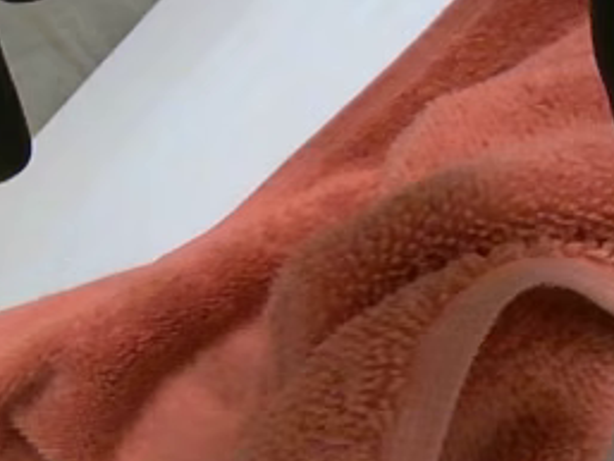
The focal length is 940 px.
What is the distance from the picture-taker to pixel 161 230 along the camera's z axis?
42.5cm

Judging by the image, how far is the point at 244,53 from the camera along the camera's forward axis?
520mm

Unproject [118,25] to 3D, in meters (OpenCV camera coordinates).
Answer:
(-0.142, -0.154, 0.705)

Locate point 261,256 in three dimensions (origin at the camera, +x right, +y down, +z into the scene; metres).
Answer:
(-0.014, 0.008, 0.279)

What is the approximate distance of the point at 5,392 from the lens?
0.864 feet

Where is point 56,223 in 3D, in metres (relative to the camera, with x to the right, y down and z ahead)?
(-0.140, -0.004, 0.512)

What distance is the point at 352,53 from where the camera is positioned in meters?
0.448

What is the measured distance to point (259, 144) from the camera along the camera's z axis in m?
0.432

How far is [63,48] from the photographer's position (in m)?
0.683

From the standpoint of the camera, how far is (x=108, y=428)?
0.264 meters

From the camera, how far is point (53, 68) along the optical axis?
68.1 cm

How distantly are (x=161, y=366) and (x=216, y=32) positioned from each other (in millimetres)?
342

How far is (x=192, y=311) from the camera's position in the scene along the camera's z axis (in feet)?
0.892
